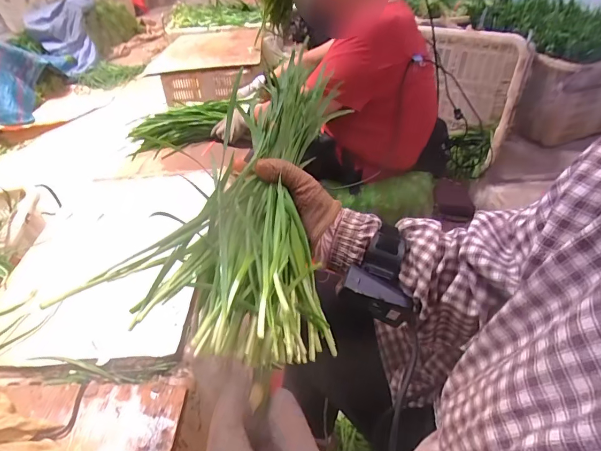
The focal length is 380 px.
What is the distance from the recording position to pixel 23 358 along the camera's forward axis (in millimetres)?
583

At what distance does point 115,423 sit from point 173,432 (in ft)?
0.26

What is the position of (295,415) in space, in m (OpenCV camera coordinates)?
(-0.003, 0.123, 0.243)

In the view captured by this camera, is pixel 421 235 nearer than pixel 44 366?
Yes

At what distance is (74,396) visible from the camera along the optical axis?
52.2 centimetres

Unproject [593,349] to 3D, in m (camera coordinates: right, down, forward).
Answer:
(0.132, 0.056, 0.169)

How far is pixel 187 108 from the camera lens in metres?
1.26

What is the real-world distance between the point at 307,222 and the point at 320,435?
1.747 feet

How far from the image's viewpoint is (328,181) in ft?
3.77

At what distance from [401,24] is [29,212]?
101.1 centimetres

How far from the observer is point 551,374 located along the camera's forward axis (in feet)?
0.58

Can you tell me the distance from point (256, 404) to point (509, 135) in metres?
1.86

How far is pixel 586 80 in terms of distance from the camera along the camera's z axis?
1.44m

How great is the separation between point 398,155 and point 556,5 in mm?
1253

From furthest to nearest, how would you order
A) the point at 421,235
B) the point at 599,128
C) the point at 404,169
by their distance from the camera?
the point at 599,128
the point at 404,169
the point at 421,235

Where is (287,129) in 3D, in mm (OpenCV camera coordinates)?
(-14, -106, 413)

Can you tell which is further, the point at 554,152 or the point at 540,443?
the point at 554,152

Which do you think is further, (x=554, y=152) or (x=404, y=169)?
(x=554, y=152)

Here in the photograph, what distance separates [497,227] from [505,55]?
5.379 feet

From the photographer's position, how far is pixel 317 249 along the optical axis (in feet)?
1.27

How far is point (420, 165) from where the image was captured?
118.4 cm

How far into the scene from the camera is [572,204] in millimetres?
208

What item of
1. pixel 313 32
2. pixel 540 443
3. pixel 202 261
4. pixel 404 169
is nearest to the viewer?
pixel 540 443
